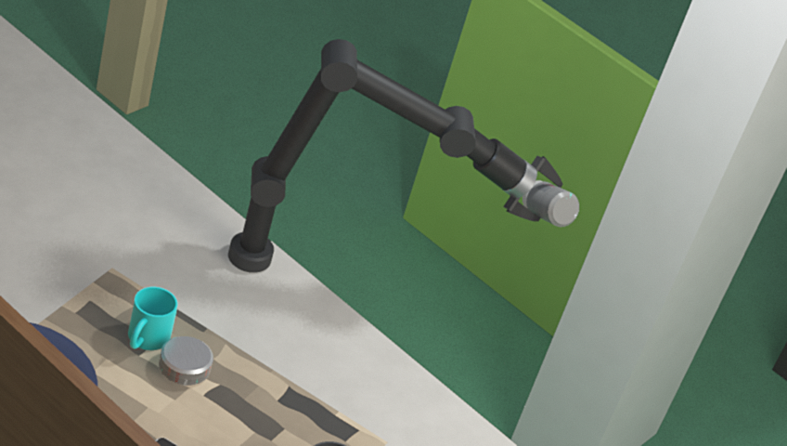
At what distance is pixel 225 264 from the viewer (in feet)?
9.987

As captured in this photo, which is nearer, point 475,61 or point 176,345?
point 176,345

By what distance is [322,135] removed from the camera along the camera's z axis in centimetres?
486.4

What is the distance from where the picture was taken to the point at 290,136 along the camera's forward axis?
2.872m

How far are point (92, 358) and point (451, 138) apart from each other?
0.684 metres

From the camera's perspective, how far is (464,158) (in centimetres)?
442.9

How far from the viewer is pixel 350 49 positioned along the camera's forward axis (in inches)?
110.15

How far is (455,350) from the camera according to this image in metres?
4.325

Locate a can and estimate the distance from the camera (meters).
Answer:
(186, 360), 2.794 meters

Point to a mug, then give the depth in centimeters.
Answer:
(152,318), 279.5 centimeters

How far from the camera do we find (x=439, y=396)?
2.922m

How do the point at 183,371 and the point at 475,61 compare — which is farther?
the point at 475,61

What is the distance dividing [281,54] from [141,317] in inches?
94.58

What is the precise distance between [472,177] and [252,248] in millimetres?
1490

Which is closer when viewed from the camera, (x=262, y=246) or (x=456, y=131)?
(x=456, y=131)

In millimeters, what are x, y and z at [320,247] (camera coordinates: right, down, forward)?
(-189, 64, 4500)

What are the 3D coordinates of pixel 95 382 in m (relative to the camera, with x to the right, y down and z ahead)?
(-0.470, 0.251, 2.731)

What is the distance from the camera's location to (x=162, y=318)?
2.799 metres

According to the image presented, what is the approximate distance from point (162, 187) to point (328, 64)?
21.36 inches
